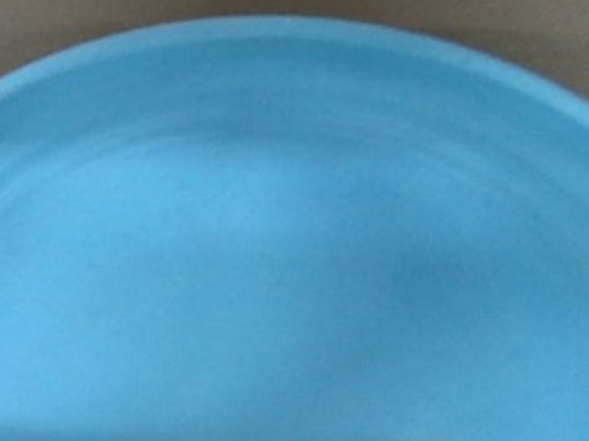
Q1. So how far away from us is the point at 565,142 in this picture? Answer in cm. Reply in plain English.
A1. It's 14.5 centimeters away.

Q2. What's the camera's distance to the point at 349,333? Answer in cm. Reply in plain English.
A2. About 17.1 centimeters.

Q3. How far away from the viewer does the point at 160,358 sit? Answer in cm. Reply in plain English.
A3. 17.2 centimeters or so.

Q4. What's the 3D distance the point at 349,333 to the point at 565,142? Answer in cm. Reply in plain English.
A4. 5.3 centimeters

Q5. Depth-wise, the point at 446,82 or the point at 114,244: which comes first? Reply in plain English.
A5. It looks like the point at 446,82 is nearer.

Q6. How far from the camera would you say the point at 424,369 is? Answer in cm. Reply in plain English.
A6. About 17.3 centimeters.

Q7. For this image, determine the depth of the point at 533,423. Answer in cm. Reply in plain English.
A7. The depth is 17.6 centimeters.

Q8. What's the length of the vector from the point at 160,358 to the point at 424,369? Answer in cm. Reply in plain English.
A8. It's about 5.1 centimeters.

